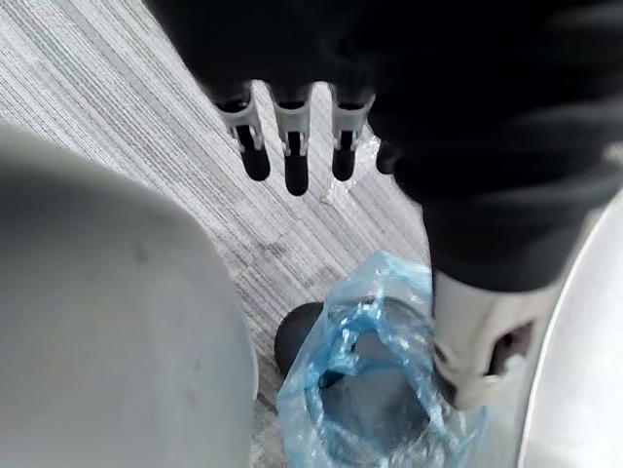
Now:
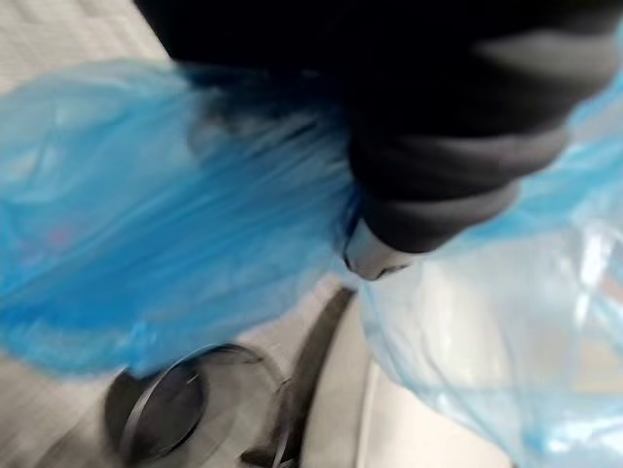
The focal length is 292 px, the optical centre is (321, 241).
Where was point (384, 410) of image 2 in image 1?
[578, 393]
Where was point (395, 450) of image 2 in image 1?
[594, 439]
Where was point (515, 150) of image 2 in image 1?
moved
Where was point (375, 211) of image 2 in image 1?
on the gripper
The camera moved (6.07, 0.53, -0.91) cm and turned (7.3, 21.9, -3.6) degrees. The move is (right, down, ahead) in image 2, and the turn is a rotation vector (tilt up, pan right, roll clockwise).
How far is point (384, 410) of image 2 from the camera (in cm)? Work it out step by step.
Same point in image 1: (578, 393)
Lens distortion: small
With the camera's turn undone = (578, 393) rotated by (-7.3, -21.9, 3.6) degrees = (426, 416)
Shift in x = 426 - 384 = 42 px
Pixels from centre = 426 - 321 = 105 px
Depth = (focal length · move right - pixels from centre · move ahead) / shift = (292 · 6.07 - 105 · (-0.91)) / 42 = (1772.44 - (-95.55)) / 42 = 1867.99 / 42 = 44.5 cm
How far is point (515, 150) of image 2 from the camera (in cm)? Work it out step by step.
Same point in image 1: it moved, so can't triangulate
Estimated depth ≈ 5.1 cm
